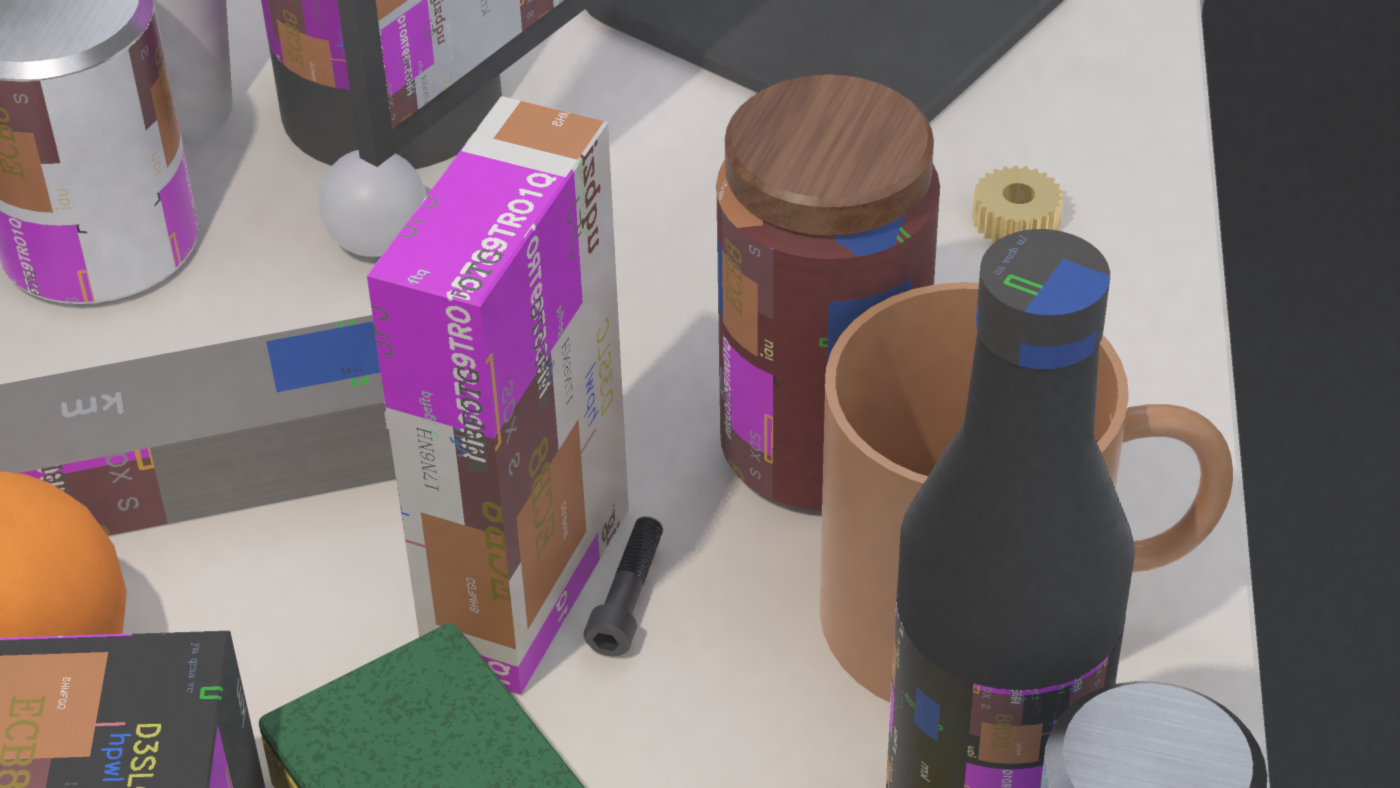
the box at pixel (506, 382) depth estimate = 71.3 cm
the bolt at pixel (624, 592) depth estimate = 80.9 cm
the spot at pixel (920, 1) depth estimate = 103.8 cm
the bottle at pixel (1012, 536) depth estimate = 62.0 cm
